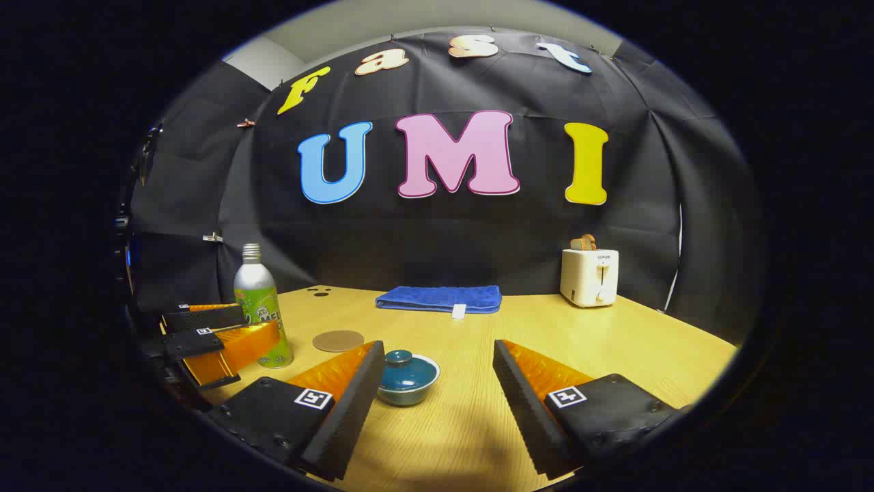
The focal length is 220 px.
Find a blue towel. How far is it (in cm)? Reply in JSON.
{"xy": [405, 298], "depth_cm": 61.6}
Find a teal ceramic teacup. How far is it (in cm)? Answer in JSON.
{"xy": [411, 373], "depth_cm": 17.9}
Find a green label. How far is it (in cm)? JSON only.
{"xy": [259, 303], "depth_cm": 19.9}
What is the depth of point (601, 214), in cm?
54.5
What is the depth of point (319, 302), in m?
0.614
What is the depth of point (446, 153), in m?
0.605
